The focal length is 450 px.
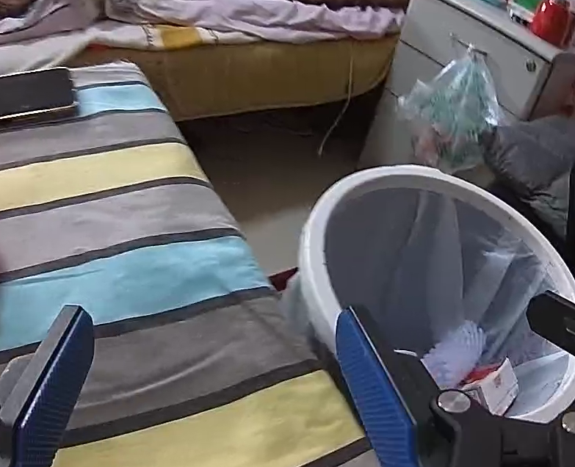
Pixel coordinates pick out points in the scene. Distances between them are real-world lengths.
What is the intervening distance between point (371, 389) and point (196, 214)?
0.693 ft

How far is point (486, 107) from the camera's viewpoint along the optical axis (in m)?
0.849

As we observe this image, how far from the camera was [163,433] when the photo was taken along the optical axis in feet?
0.601

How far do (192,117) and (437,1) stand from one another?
60.2cm

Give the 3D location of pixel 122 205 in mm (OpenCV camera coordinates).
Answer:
(-104, -17, 273)

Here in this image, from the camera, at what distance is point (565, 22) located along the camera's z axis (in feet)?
2.403

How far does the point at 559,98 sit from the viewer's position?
87.7 centimetres

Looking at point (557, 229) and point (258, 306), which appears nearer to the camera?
point (258, 306)

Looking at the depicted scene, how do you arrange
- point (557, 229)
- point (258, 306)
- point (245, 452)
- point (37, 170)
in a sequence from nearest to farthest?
point (245, 452) → point (258, 306) → point (37, 170) → point (557, 229)

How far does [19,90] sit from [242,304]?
274 millimetres

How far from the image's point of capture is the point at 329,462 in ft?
0.631

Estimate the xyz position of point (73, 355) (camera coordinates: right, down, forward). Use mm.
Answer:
(-49, 30, 95)

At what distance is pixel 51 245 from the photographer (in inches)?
9.34

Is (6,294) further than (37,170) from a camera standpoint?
No

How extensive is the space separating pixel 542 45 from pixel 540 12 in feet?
0.271

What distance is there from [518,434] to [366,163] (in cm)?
119.3

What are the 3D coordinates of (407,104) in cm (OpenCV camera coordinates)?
(27.9, -28.3, 97.0)

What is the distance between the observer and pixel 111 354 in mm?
202

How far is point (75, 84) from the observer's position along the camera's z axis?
14.32 inches

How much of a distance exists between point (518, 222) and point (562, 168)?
1.147 feet

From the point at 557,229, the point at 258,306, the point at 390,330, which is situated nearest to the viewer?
the point at 258,306

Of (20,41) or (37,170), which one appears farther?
(20,41)

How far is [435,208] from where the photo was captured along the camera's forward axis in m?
0.393
